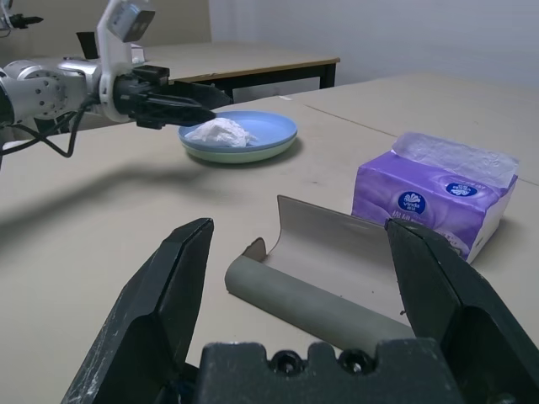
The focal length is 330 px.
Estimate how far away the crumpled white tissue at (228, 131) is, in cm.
51.3
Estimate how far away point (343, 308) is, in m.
0.226
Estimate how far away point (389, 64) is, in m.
1.512
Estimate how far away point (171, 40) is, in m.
2.300
